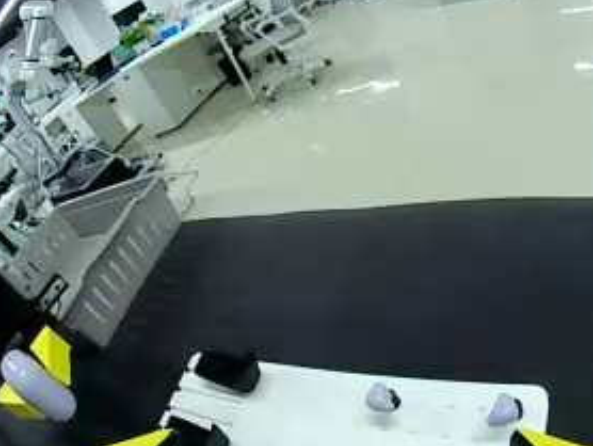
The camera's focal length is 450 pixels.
I need to know: is point x=589, y=389 nearer the camera than point x=26, y=327 is? Write 1 for yes and 0 for no.
1
How much further from the camera does point x=146, y=7 appear to be than point x=568, y=212?
Roughly 208.7 in farther from the camera.
Point x=39, y=156 is less than 250 in from camera, true? Write 1 for yes and 0 for no.
1
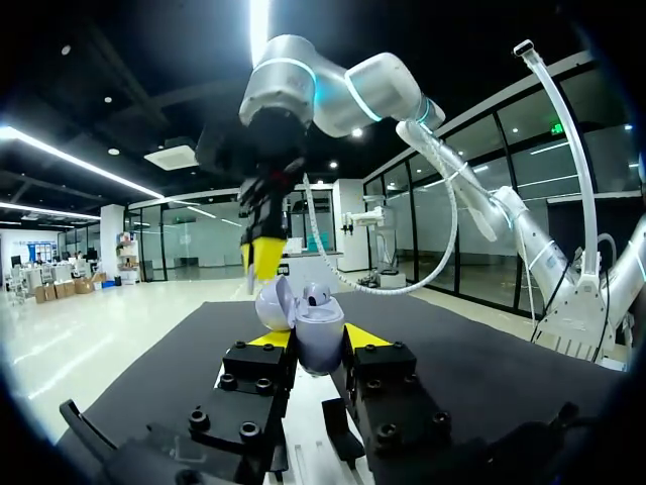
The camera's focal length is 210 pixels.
I need to know: is point x=220, y=90 nearer the camera than point x=331, y=318 is? Write 1 for yes and 0 for no.
0
How much further from the camera does point x=147, y=214 appear to be than point x=228, y=126?
Roughly 148.8 in farther from the camera.
Point x=401, y=207 is less than 60 in from camera, true? Write 1 for yes and 0 for no.
0
